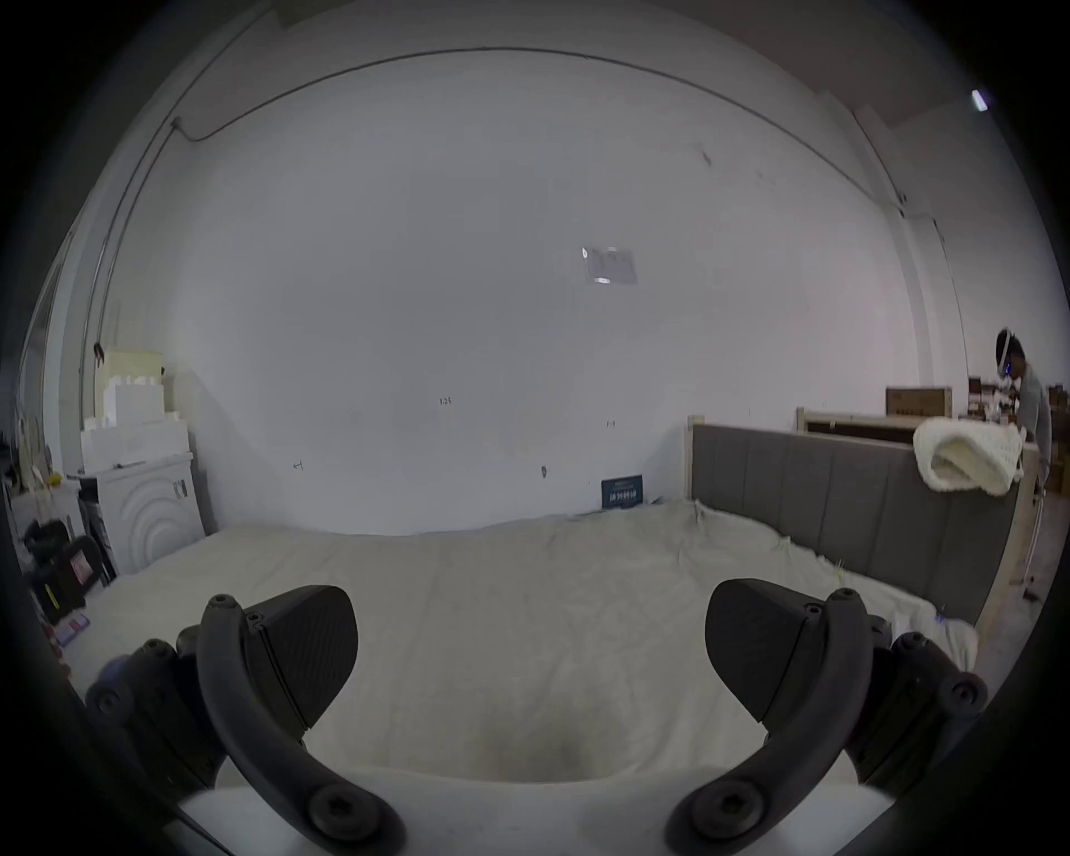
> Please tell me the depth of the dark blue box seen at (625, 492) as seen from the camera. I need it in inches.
47.8
